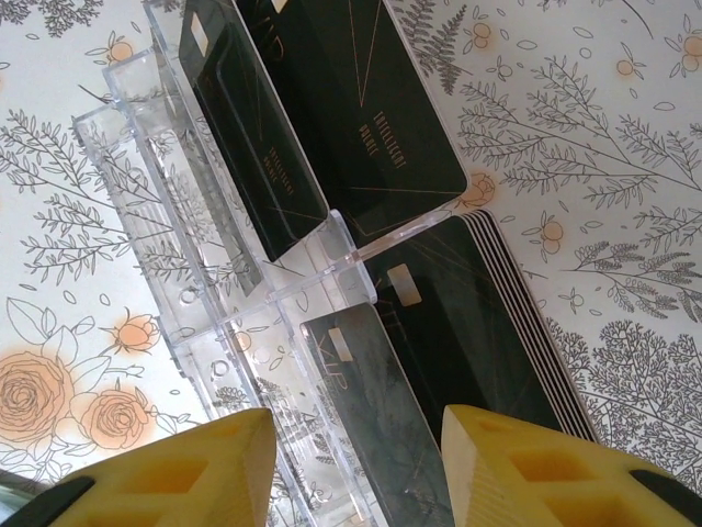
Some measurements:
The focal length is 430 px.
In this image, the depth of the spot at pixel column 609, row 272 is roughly 215 mm.
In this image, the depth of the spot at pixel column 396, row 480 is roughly 132 mm.
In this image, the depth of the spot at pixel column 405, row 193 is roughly 105 mm.
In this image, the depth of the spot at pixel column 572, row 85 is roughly 222 mm.
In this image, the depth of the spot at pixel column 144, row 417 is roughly 193 mm.
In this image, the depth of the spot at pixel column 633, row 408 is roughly 211 mm.
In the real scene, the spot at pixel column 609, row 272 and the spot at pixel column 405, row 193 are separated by 162 mm, point to point.
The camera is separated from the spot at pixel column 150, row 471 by 69 mm.
